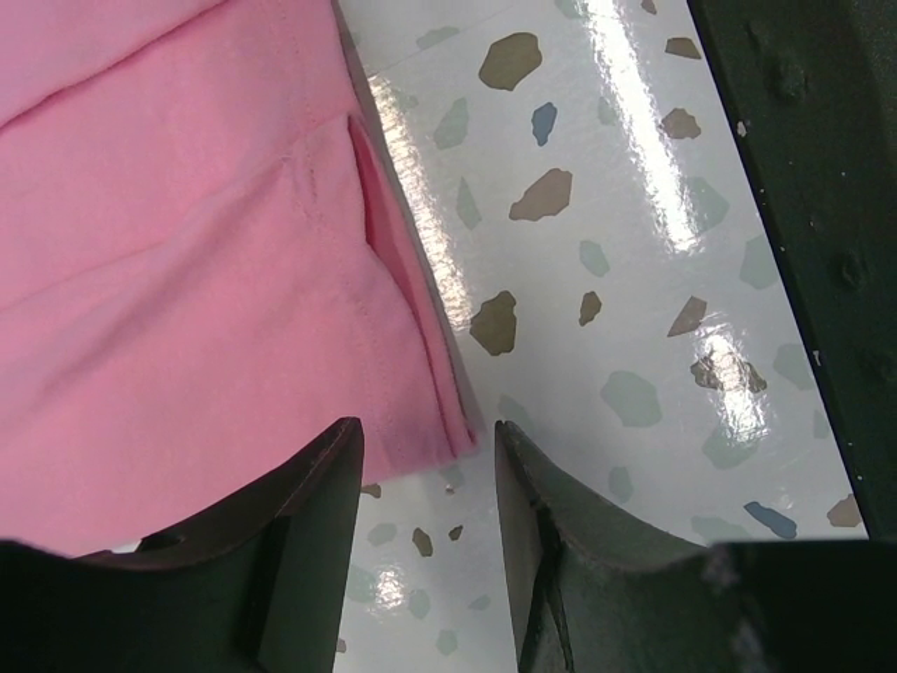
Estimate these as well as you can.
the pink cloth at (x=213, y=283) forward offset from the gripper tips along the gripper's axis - 0.06 m
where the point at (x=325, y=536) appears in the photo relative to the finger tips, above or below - Below
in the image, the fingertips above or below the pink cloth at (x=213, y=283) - Below
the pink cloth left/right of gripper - Left
